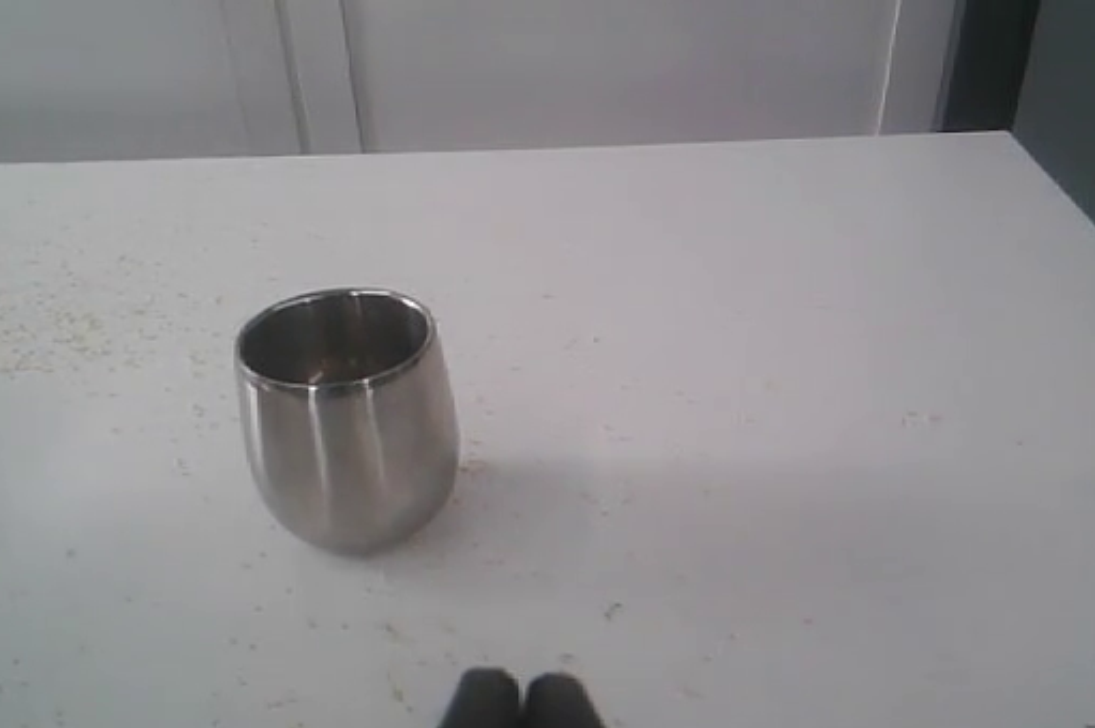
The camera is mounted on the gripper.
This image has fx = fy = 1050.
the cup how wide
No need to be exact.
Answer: 74 mm.
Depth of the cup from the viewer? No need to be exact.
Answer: 353 mm.
